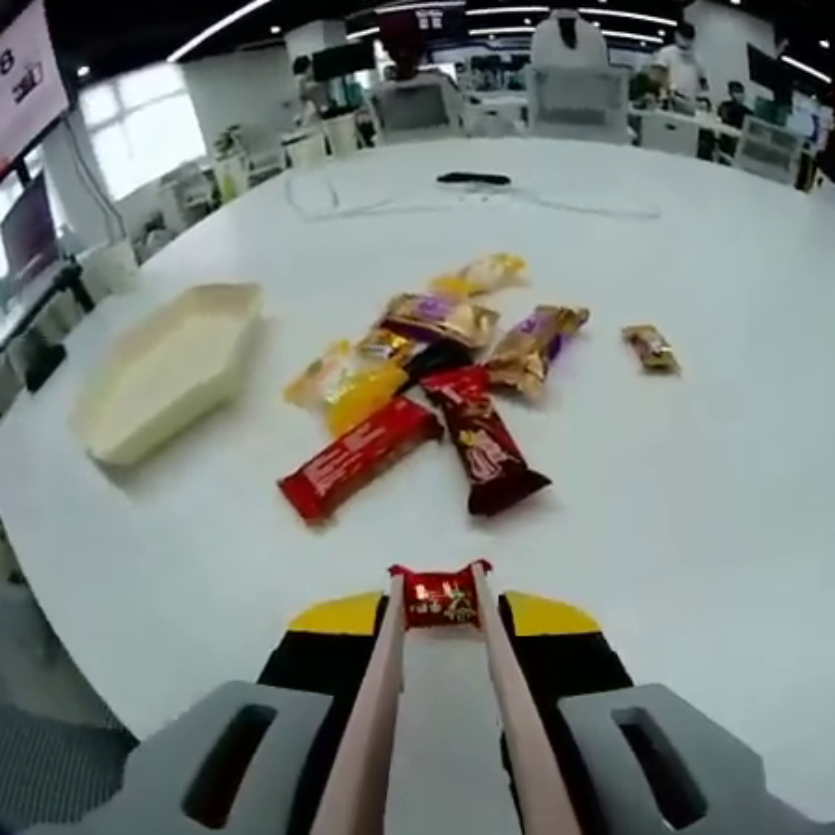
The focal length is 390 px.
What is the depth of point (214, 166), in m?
2.90
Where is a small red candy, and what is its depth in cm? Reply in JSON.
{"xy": [441, 597], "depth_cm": 12.6}
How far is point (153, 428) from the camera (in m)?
0.21
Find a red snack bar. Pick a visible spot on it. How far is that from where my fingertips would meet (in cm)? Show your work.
Where the fingertips would meet: pixel (478, 573), depth ≈ 12.8 cm
Red snack bar: pixel (398, 426), depth ≈ 19.7 cm
Ahead = object depth − fingertip depth = 19.7 − 12.8 = 6.9 cm
Right of the fingertips ≈ -3.5 cm
Down from the fingertips ≈ -4.8 cm
Straight-line distance = √(ahead² + right² + down²) = √(6.9² + (-3.5)² + (-4.8)²) = 9.1 cm
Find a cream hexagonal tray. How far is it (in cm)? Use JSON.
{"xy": [175, 365], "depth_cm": 29.2}
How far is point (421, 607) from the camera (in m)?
0.12
